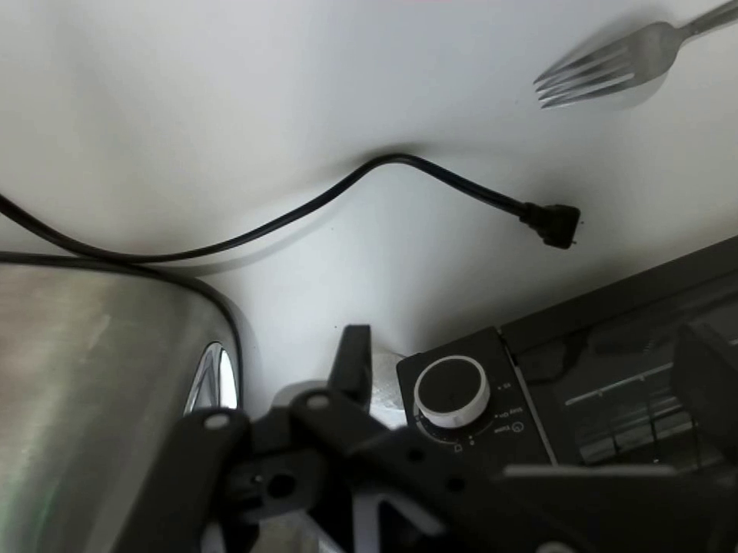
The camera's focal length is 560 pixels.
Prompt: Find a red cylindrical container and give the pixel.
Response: not in frame

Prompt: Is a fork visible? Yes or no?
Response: yes

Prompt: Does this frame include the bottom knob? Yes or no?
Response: yes

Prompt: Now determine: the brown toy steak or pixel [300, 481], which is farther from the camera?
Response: not in this picture

